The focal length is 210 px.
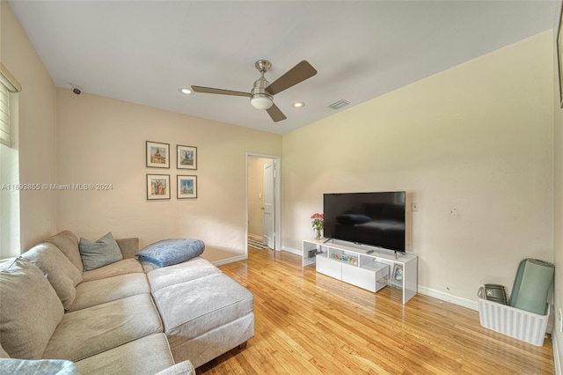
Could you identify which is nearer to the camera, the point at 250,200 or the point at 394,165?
the point at 394,165

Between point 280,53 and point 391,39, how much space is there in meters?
0.95

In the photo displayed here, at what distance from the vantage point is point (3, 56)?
144 centimetres

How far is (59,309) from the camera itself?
1393mm

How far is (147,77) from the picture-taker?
238 centimetres

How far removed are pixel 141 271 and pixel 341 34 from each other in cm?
298

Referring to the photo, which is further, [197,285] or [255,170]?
[255,170]

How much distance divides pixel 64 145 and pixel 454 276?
475 centimetres

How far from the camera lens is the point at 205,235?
3.64 m

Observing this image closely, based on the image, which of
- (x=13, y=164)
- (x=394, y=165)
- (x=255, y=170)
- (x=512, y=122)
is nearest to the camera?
(x=13, y=164)

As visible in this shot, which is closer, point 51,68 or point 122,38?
point 122,38

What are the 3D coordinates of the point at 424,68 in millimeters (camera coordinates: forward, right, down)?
(2264, 1509, -1259)

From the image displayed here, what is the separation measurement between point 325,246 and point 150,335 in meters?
2.46

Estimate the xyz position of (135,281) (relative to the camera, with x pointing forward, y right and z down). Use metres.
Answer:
(1.99, -1.35, 0.87)

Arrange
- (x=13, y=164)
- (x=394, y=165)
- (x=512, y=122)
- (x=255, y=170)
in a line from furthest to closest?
(x=255, y=170), (x=394, y=165), (x=512, y=122), (x=13, y=164)

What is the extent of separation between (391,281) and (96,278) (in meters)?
3.32

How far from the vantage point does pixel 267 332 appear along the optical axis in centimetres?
196

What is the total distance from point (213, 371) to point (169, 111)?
130 inches

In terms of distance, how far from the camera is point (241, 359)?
1.66 meters

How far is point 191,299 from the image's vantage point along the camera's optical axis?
167cm

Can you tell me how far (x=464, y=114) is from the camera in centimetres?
227

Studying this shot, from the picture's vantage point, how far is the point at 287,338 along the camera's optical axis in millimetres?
1872

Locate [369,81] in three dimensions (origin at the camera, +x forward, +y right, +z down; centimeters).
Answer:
(250, 103, -124)
